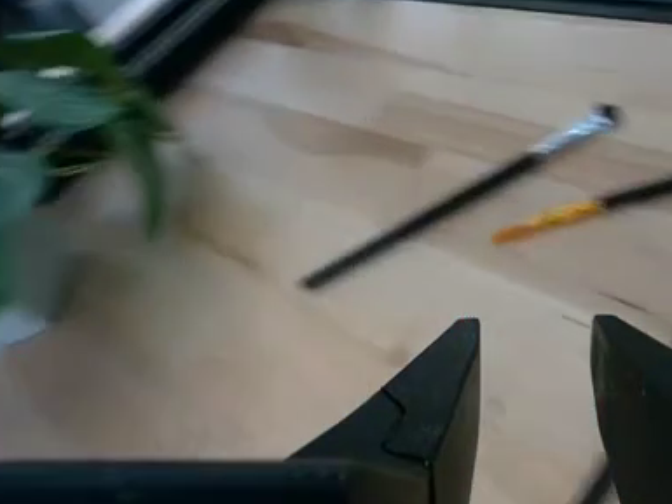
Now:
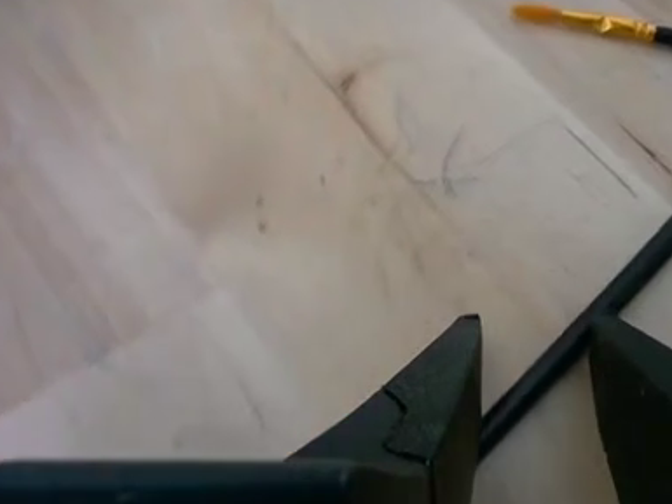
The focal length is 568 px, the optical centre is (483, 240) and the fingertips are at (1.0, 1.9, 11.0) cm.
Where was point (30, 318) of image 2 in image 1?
out of view
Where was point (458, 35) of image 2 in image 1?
[463, 277]
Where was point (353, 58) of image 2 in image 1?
[400, 330]
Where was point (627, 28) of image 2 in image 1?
[581, 211]
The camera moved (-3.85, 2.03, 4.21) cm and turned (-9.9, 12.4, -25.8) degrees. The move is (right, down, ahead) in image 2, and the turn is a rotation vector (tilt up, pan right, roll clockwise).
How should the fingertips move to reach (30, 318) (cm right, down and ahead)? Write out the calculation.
Same point in image 1: out of view, so can't triangulate
Estimated depth ≈ 10.2 cm
Right of the camera ≈ -8.3 cm
Down from the camera ≈ 1.4 cm
Offset = (right, down, depth) − fingertips = (-8.3, 1.4, 10.2) − (1.0, 1.9, 11.0) = (-9.3, -0.5, -0.8) cm
Is that point where the fingertips would close? no
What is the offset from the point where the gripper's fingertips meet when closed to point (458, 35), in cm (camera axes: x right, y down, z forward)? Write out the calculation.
Same point in image 1: (463, 277)
Lens distortion: small
Without the rotation = (463, 277) rotated by (9.9, -12.4, 25.8) degrees = (348, 140)
Disparity in x = 348 − 458 = -110 px
Pixels from centre = 348 − 483 = -135 px
Depth = (focal length × move right − pixels from centre × move ahead) / disparity = (568 × (-3.85) − (-135) × 4.21) / (-110) = (-2186.8 − (-568.35)) / (-110) = -1618.45 / (-110) = 14.7 cm
Right of the camera = (x − centre x) × depth / focal length = (458 − 483) × 14.7 / 568 = -0.6 cm
Down from the camera = (y − centre y) × depth / focal length = (35 − 240) × 14.7 / 568 = -5.3 cm
Offset = (right, down, depth) − fingertips = (-0.6, -5.3, 14.7) − (1.0, 1.9, 11.0) = (-1.6, -7.2, 3.7) cm
Is that point where the fingertips would close? no
